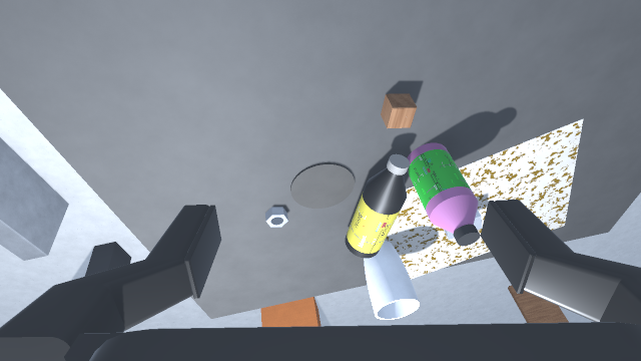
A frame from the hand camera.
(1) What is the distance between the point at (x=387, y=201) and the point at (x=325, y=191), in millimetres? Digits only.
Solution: 104
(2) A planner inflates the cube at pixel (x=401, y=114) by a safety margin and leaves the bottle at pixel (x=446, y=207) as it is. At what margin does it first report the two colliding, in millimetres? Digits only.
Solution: 75
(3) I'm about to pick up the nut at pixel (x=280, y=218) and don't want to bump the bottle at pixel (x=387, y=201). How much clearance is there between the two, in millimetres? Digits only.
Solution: 107
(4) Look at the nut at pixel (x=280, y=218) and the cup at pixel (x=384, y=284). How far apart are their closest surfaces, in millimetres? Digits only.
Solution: 197
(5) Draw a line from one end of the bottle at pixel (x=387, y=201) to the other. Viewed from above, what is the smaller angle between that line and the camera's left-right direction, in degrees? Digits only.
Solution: 79
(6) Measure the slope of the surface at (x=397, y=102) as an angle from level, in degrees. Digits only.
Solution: 89
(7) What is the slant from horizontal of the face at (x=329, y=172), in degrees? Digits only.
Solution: 0
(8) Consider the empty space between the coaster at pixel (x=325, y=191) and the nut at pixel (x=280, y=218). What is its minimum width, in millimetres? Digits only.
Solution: 25
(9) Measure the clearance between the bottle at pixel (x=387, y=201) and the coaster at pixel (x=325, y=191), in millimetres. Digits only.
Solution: 17
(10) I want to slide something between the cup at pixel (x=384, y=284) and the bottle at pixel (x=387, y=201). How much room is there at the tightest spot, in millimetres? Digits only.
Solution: 40
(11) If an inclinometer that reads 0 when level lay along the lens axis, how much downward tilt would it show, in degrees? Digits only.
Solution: 43
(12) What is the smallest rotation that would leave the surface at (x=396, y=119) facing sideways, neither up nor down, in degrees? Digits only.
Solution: 89
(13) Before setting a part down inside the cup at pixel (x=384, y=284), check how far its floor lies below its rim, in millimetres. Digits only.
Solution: 126
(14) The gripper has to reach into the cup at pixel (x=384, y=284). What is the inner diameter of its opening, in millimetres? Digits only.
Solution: 74
